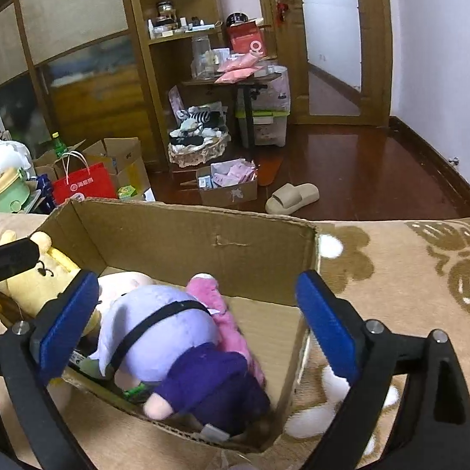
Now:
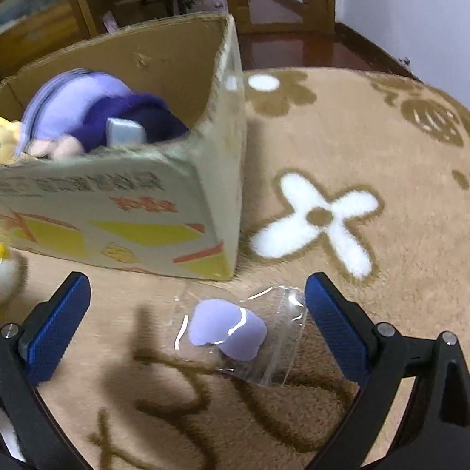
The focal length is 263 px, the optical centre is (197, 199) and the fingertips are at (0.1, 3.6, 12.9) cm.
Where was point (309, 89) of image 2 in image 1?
[368, 258]
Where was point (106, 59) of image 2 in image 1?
[179, 226]
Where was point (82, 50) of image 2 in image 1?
[155, 210]
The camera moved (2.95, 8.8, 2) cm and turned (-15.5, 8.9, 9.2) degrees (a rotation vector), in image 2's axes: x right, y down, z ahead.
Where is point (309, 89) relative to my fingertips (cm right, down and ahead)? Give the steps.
In image 1: (368, 258)
Lens distortion: too large to triangulate
Depth by eye ~ 25.2 cm
Right of the camera ~ 12.2 cm
Down from the camera ~ -12.2 cm
Offset = (right, down, depth) - fingertips = (12.2, -12.2, 25.2) - (0.1, 3.6, 12.9) = (12.1, -15.8, 12.3) cm
If I closed now, would that point be between the fingertips? no
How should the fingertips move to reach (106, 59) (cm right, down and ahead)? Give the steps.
In image 1: (179, 226)
Lens distortion: too large to triangulate
Depth by eye ~ 18.9 cm
Right of the camera ~ -7.7 cm
Down from the camera ~ -11.8 cm
Offset = (right, down, depth) - fingertips = (-7.7, -11.8, 18.9) - (0.1, 3.6, 12.9) = (-7.8, -15.4, 6.0) cm
If I closed now, would that point be between the fingertips? no
